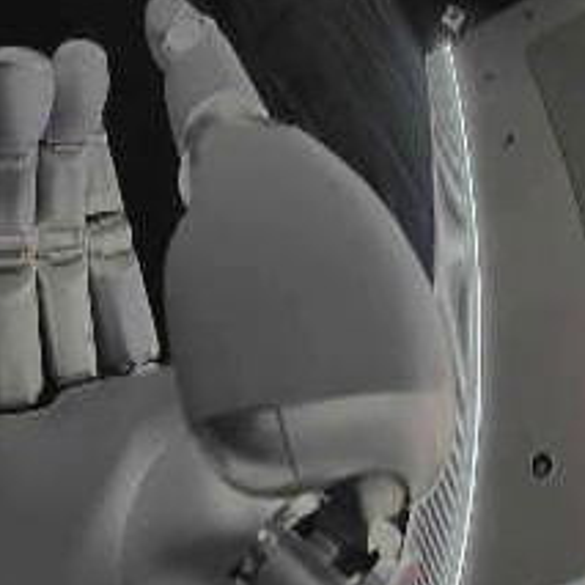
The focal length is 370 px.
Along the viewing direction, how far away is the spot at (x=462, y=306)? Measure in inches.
78.2in
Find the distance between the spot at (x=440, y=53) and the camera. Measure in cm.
264.7cm
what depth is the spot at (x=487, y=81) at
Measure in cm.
235.3cm
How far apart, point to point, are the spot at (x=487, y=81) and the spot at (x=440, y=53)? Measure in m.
0.481m
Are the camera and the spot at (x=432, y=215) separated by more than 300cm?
no
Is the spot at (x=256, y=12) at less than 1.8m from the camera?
yes
